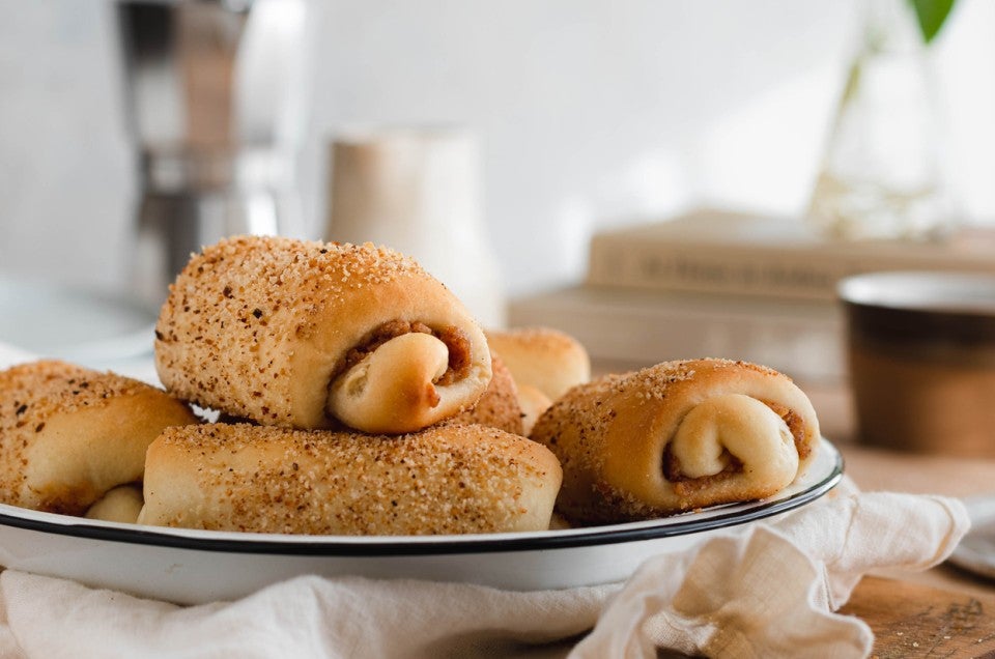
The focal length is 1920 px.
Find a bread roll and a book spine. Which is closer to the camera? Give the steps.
Bread roll: at (347, 480), depth: about 48.9 cm
Book spine: at (712, 269), depth: about 92.7 cm
Compare the depths: 48.9 < 92.7
Answer: bread roll
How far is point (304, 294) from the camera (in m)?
0.509
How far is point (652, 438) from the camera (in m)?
0.509
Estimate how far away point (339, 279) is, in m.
0.509
